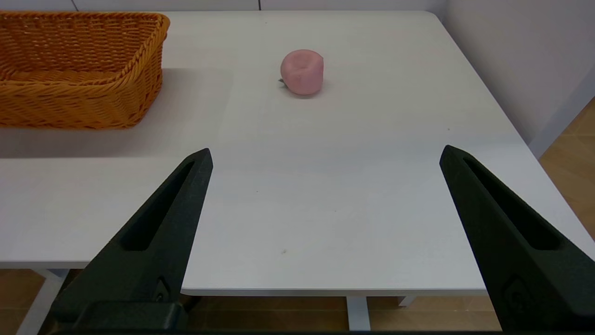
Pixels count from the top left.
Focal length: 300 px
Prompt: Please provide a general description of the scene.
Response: The photo looks over a white table, with a brown woven basket at the upper left and a small, rounded pink object near the far edge. Two dark gripper fingers extend into view from the left and right. A wooden-looking floor is visible beyond and beneath the table.

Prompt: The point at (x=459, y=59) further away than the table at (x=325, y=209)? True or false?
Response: true

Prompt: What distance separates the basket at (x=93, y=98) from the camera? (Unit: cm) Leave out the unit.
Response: 32.4

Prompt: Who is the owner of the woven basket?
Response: The photo cannot show that.

